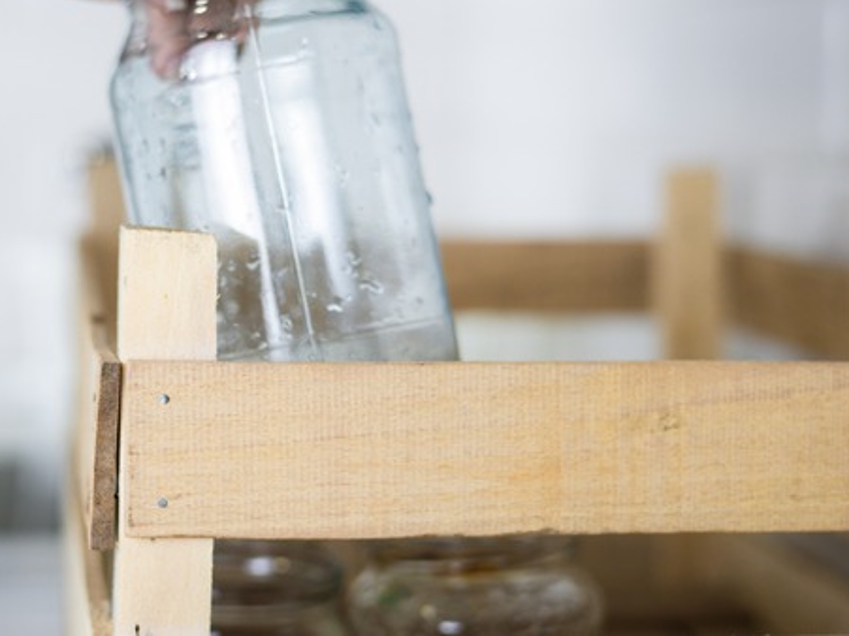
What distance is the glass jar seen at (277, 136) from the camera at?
30.3 inches.
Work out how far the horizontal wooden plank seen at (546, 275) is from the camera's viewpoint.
49.8 inches.
